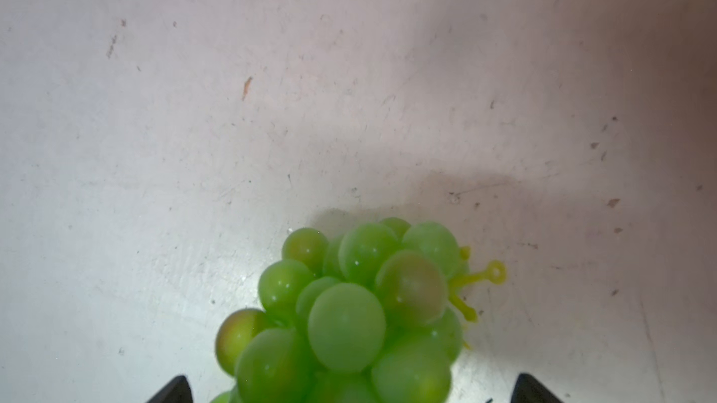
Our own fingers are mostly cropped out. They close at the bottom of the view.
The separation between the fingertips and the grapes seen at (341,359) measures 28 mm.
